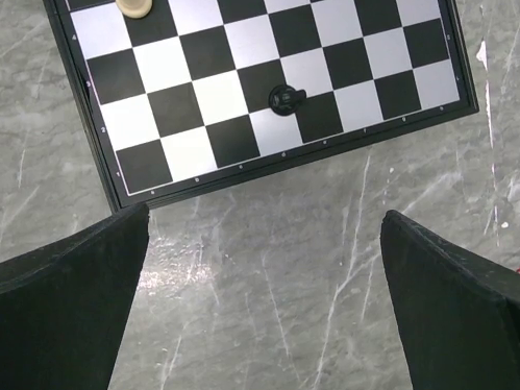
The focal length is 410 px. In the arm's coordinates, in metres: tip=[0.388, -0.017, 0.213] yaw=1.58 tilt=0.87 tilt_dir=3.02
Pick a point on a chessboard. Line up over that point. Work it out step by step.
Chessboard: pixel (268, 2)
Going straight down, the gripper lands at: (239, 182)
Offset right in the picture ≈ 0.020 m
Offset up in the picture ≈ 0.141 m
Picture right, in the arm's axes = (cos(yaw), sin(yaw)) = (cos(1.58), sin(1.58)) = (-0.009, 1.000)
Picture up, in the arm's axes = (-sin(yaw), cos(yaw)) = (-1.000, -0.009)
Move = offset right × picture right + offset up × picture up = 0.020 × (-0.009, 1.000) + 0.141 × (-1.000, -0.009) = (-0.141, 0.019) m
Target = tip + move = (0.388, -0.017) + (-0.141, 0.019) = (0.247, 0.002) m
Distance to move = √((-0.141)² + 0.019²) = 0.142 m
Lined up before moving (within 0.02 m)? 0.142 ≥ 0.02, so no
